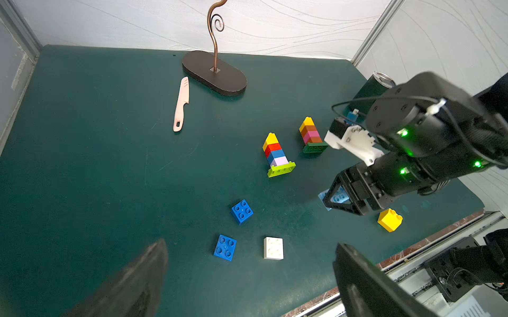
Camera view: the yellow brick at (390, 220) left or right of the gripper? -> Going by the photo, right.
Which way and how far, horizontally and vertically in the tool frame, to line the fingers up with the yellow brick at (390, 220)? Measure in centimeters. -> Move the gripper 31.4 cm right and 21.7 cm down.
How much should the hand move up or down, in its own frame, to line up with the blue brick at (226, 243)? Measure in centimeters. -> The up/down offset of the blue brick at (226, 243) from the tool axis, in the tool frame, is 18.6 cm down.
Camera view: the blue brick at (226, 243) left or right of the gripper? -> Going by the photo, left.
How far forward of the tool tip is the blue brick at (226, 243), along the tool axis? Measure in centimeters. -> About 15.0 cm along the axis.
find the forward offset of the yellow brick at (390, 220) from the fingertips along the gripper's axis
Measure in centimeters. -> Estimated 23.0 cm.
